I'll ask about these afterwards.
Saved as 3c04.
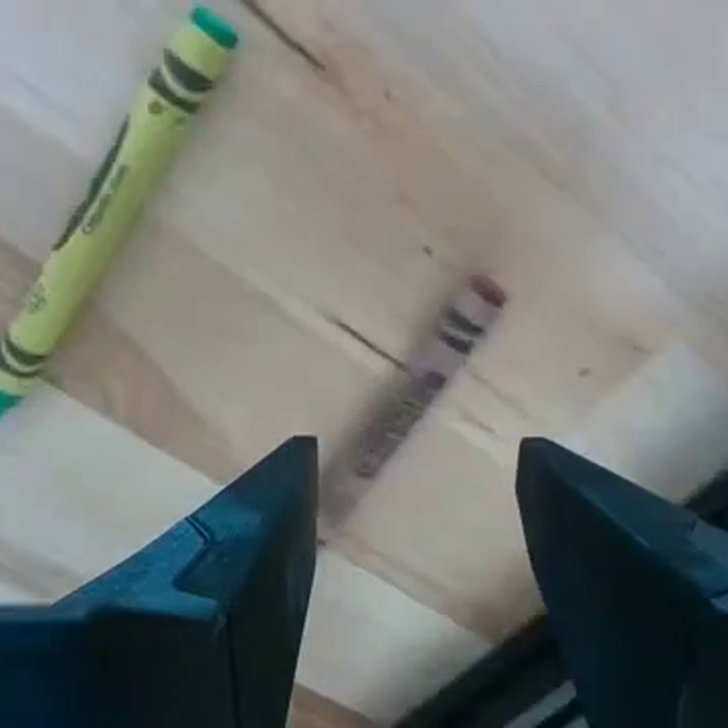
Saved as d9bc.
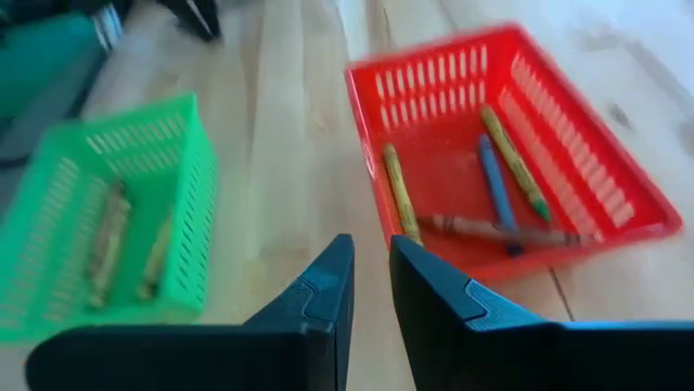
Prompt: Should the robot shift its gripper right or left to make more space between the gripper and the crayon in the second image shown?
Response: left

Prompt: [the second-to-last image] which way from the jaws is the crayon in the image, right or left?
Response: left

